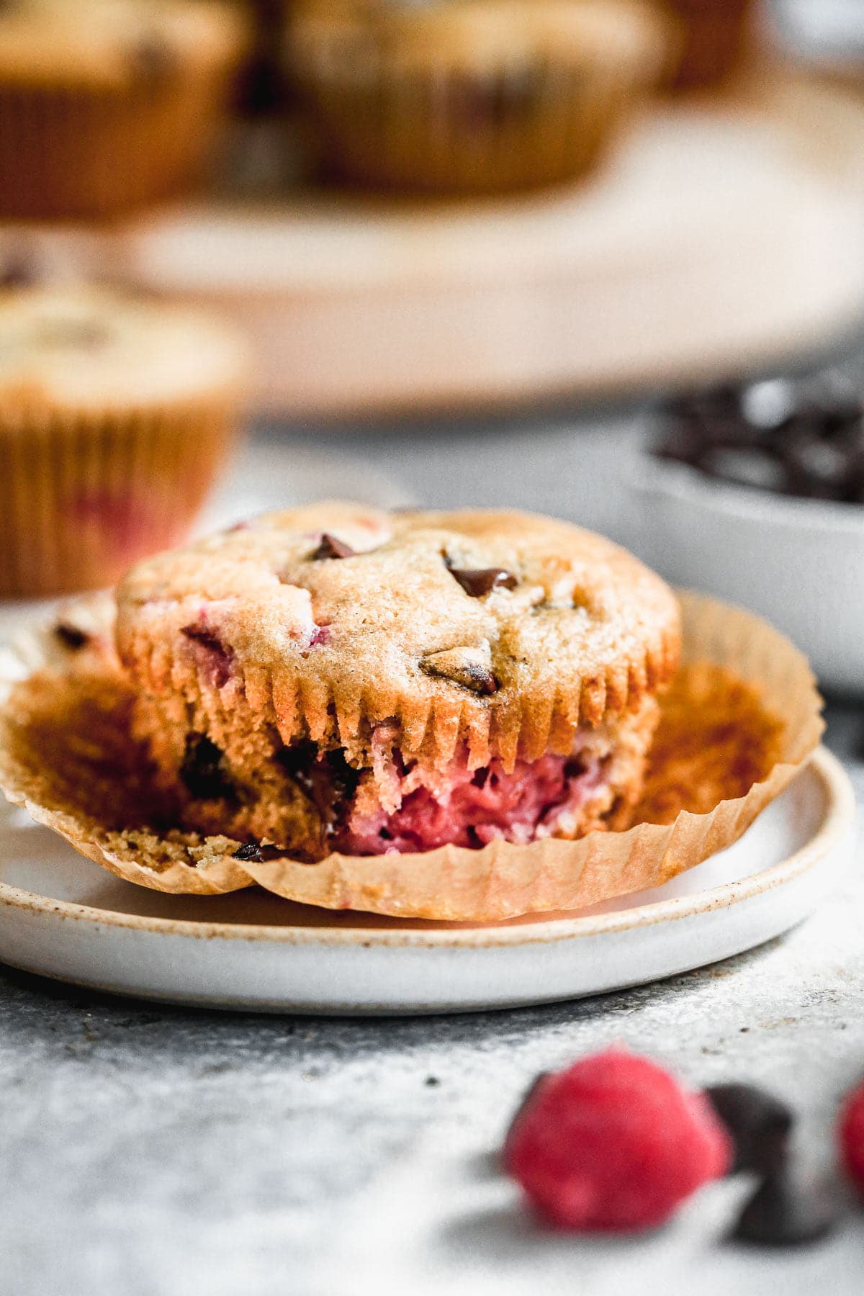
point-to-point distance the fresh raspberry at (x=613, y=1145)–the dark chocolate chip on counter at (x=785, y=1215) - 2.0 cm.
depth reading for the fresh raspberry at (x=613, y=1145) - 22.4 cm.
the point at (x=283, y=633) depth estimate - 27.3 cm.
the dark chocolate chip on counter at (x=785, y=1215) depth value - 22.9 cm.
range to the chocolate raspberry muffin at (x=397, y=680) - 26.8 cm.
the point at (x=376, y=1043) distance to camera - 25.9 cm.
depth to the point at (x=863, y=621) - 35.4 cm.
